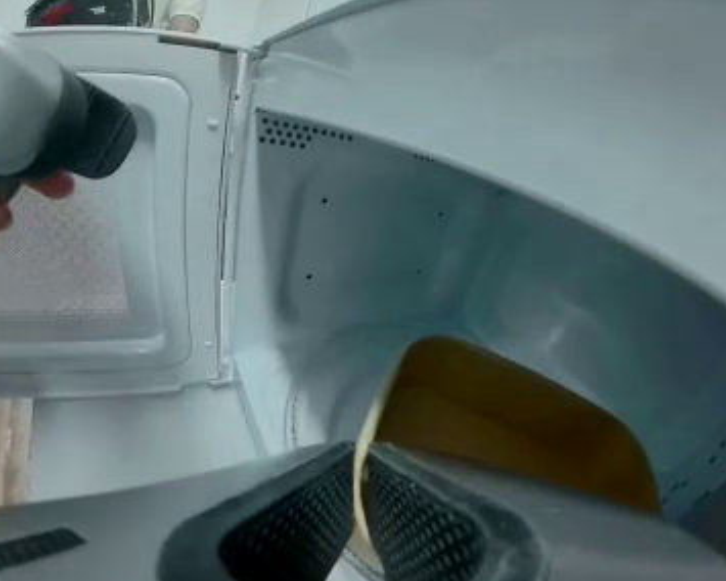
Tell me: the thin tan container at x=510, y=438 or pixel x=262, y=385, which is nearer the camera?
In this photo, of the thin tan container at x=510, y=438 and pixel x=262, y=385, the one closer to the camera is the thin tan container at x=510, y=438.
